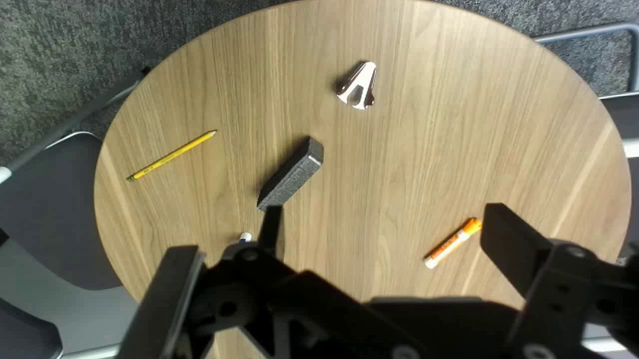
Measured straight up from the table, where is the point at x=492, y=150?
Approx. 0.0 centimetres.
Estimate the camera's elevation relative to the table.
Approx. 47.1 centimetres.
